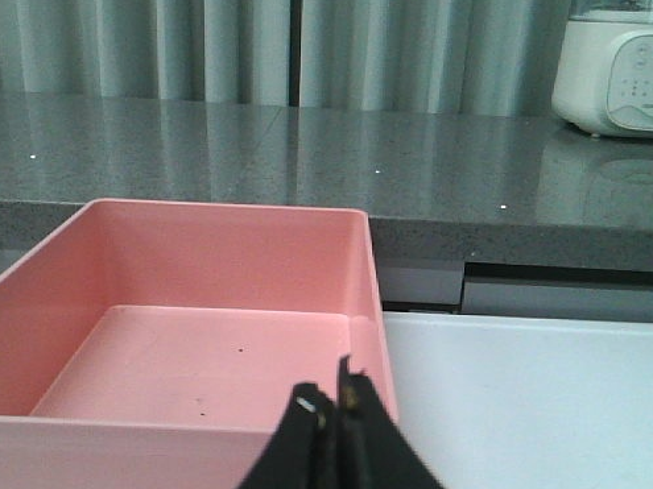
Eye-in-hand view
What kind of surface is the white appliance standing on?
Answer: A shiny, speckled grey countertop
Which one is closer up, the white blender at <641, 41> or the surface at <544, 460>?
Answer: The surface at <544, 460> sits closer.
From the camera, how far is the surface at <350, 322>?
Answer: The camera is 22.7 inches from the surface at <350, 322>.
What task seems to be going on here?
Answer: The gripper is positioned at an empty pink bin, but the exact task isn't clear.
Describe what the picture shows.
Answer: A dark gripper is in front of an open pink bin on a white surface, with a speckled grey counter, a white appliance and a pleated grey backdrop behind.
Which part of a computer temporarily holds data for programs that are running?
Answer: RAM
